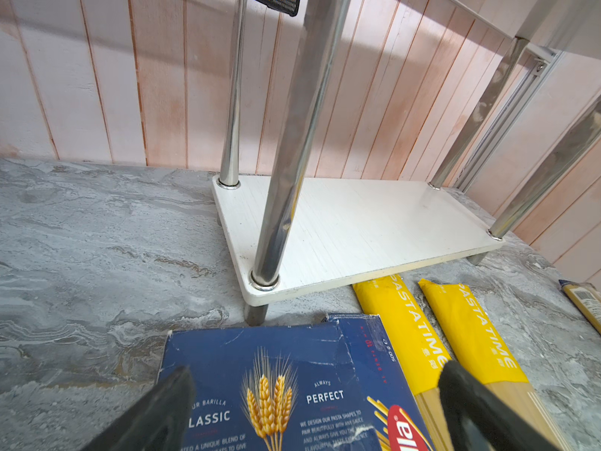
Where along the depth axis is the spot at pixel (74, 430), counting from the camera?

Estimated at 18.9 centimetres.

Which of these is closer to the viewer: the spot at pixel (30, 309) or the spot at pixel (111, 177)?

The spot at pixel (30, 309), by the look of it.

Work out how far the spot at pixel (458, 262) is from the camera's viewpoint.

Roughly 46.0 centimetres.

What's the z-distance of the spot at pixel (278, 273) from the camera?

23.3 centimetres, roughly.

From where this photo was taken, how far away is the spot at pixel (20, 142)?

The depth is 39.1 centimetres.

